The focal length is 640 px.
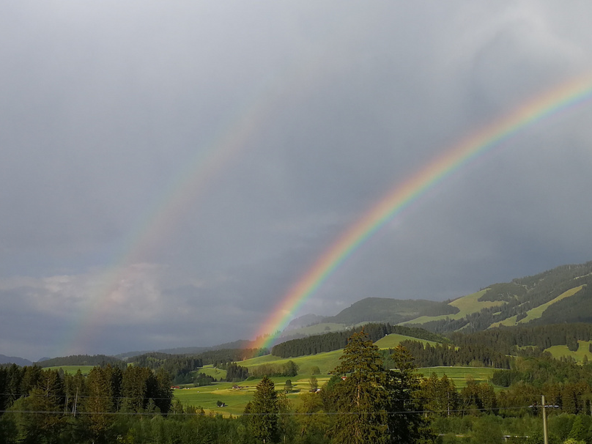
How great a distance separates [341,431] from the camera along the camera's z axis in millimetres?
60420

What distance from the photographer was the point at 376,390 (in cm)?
6092

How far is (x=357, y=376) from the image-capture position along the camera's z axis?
6224 cm

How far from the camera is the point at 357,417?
60.3 meters

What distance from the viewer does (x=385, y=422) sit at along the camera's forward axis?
2384 inches
